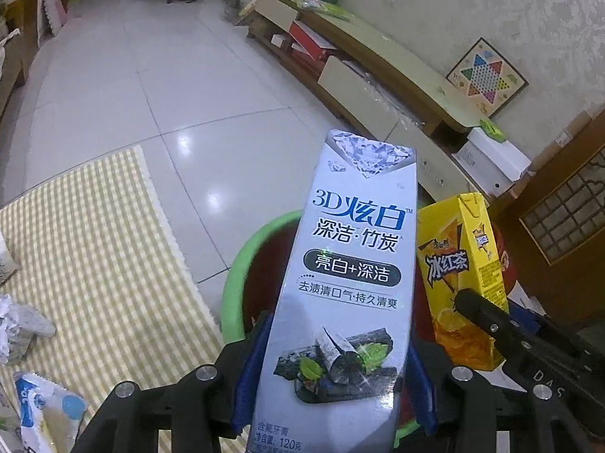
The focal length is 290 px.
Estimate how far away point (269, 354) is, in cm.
8.7
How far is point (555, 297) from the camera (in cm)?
110.3
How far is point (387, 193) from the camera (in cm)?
12.3
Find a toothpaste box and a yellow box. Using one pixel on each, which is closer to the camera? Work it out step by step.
Toothpaste box: at (330, 381), depth ≈ 8.4 cm
Yellow box: at (456, 249), depth ≈ 18.8 cm
Depths: 8.4 < 18.8
Closer: toothpaste box
